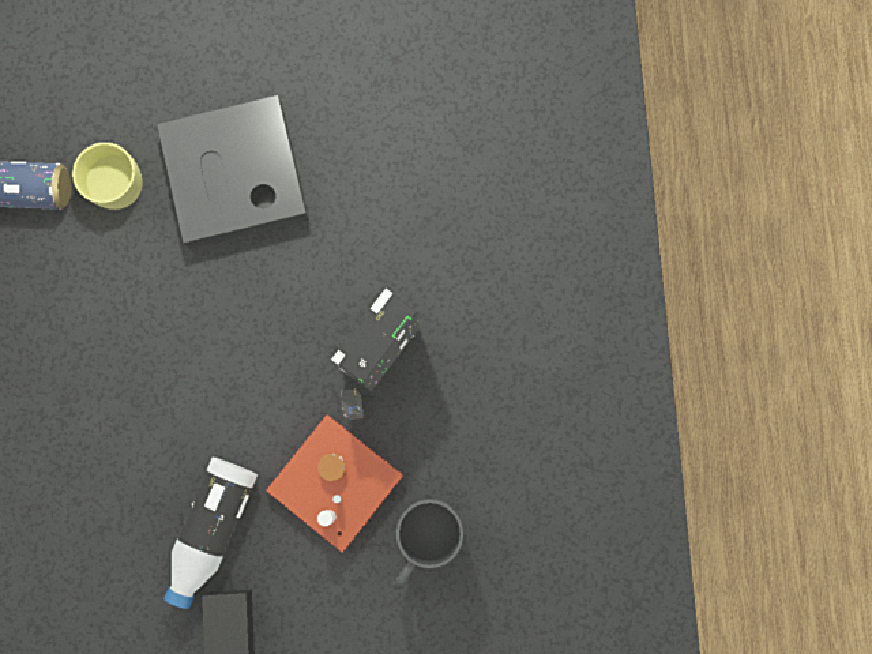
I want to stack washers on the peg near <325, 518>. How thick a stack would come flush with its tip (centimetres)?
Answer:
4
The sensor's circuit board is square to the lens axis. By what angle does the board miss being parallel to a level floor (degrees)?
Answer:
8
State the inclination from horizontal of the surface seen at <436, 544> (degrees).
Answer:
0
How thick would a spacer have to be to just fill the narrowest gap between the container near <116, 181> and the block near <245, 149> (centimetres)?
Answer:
3
